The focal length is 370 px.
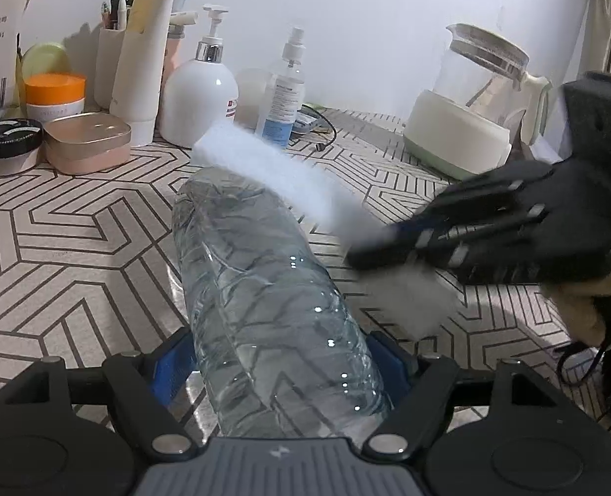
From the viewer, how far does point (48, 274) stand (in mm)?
159

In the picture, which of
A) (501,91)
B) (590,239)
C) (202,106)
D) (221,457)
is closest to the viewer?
(221,457)

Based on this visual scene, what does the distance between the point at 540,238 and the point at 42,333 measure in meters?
0.229

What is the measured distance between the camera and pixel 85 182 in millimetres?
246

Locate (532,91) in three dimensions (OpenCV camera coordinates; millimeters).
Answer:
(371, -253, 477)

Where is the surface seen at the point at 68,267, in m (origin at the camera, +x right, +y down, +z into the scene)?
(-0.126, 0.010, 0.168)

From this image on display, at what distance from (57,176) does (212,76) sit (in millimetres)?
171

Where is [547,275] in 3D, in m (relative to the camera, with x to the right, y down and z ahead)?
(0.108, 0.011, 0.139)

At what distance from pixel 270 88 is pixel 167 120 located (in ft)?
0.374

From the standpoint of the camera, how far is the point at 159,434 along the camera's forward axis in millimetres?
61

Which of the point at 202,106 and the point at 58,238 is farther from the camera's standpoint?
the point at 202,106

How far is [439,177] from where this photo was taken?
521mm

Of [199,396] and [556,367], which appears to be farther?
[556,367]

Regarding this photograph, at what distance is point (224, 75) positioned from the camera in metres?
0.328

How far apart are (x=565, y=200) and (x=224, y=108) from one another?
0.986 ft

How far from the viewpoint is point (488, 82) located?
47.2 centimetres

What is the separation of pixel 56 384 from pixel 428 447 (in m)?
0.089

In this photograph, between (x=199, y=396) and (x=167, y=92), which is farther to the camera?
(x=167, y=92)

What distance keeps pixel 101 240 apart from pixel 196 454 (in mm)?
177

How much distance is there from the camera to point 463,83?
1.599 feet

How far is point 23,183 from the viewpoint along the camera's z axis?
0.218 meters

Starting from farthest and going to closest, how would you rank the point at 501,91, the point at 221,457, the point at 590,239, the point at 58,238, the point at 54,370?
the point at 501,91 > the point at 58,238 > the point at 590,239 > the point at 54,370 > the point at 221,457

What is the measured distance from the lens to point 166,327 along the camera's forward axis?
0.164m
